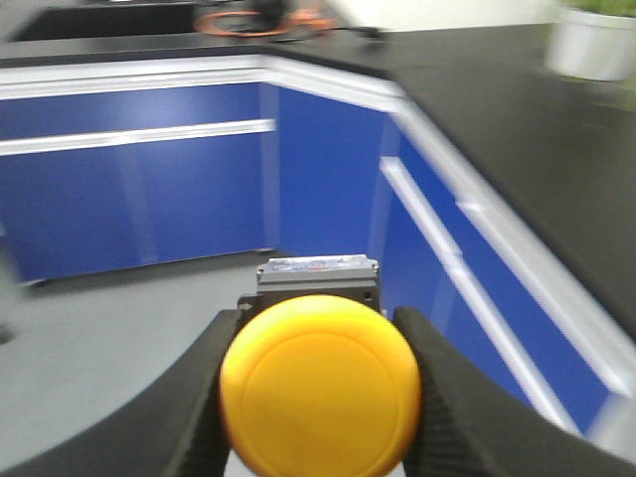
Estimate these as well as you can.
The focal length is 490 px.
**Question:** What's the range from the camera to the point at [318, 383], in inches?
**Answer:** From the lens, the point at [318, 383] is about 3.5 inches away.

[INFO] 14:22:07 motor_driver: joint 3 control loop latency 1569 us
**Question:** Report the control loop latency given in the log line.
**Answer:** 1569 us

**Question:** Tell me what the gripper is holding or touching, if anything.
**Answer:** I can't tell for certain, as the rounded part at the bottom centre blocks the view and no held object is plain to see.

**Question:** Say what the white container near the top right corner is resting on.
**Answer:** The dark countertop

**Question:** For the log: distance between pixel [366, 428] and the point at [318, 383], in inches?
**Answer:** Measured in 3D, the distance from pixel [366, 428] to the point at [318, 383] is 0.4 inches.

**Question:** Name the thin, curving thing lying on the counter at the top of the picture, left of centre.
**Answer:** An orange cable or cord

